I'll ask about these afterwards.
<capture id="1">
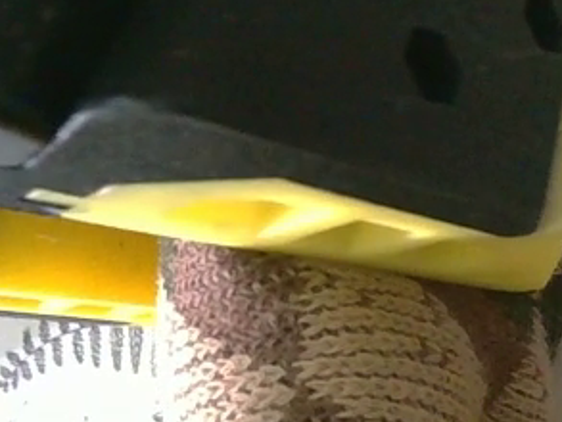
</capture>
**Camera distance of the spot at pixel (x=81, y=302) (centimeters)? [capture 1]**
approximately 10.0 cm

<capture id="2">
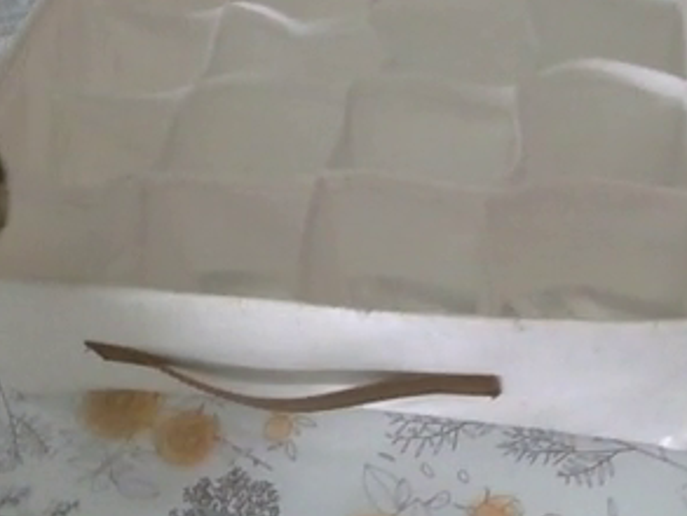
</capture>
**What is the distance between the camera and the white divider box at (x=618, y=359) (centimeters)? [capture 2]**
approximately 30.1 cm

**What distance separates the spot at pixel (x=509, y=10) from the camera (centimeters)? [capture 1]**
approximately 6.0 cm

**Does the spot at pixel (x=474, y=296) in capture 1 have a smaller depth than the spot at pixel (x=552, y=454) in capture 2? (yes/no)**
yes

